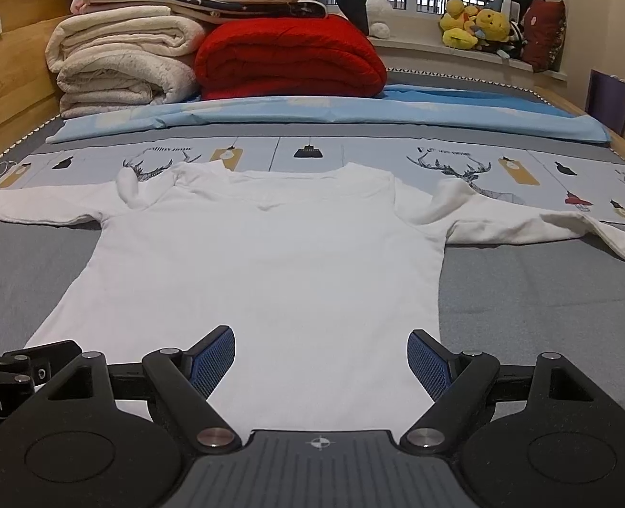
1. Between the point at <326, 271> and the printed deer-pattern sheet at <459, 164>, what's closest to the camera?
The point at <326, 271>.
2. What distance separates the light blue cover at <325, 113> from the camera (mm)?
868 mm.
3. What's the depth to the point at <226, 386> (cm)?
30.2 cm.
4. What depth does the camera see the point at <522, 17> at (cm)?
142.6 cm.
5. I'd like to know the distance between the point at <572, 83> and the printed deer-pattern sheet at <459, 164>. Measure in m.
1.254 m.
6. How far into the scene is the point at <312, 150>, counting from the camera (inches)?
28.3 in.
